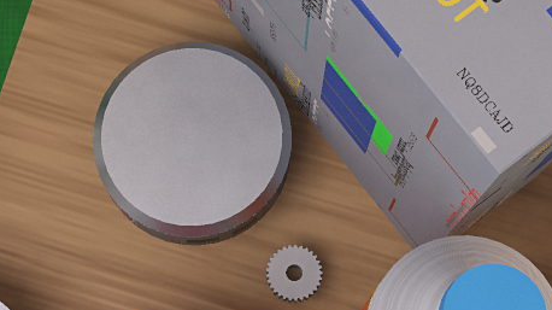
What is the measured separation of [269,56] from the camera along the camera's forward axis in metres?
0.63

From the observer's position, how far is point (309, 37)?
534 mm

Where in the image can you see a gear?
(300, 263)

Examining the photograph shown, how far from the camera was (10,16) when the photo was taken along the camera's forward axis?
2.157 feet

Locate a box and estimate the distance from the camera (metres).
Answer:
[412, 12], 0.437 metres

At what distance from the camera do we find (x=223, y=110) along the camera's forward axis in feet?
2.01

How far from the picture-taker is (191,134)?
0.61 meters

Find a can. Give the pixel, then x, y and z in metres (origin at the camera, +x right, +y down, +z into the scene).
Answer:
(193, 142), at (-0.035, -0.005, 0.610)

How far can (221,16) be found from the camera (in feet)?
2.16

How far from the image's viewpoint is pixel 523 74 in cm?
43.4
